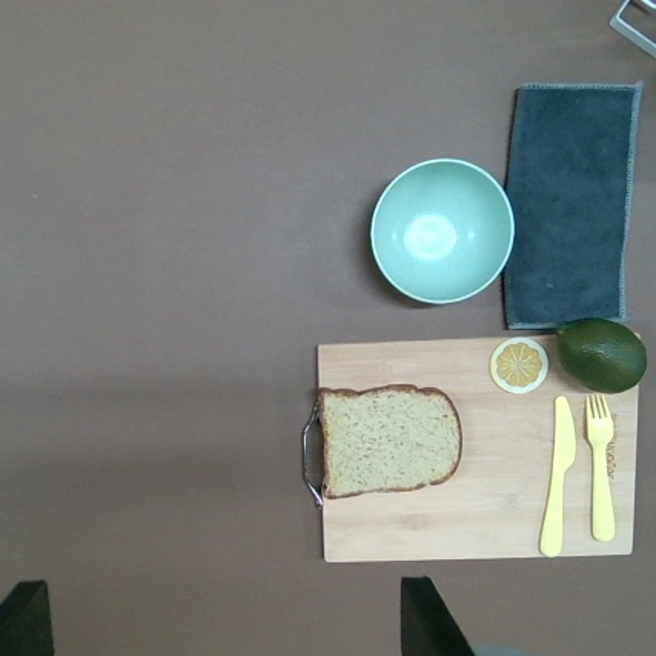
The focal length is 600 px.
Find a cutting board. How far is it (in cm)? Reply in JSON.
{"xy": [483, 513], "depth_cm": 63.0}
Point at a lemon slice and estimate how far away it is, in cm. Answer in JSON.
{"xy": [520, 361], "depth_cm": 60.6}
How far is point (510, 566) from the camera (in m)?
0.64
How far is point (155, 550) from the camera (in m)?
0.66
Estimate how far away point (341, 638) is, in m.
0.66
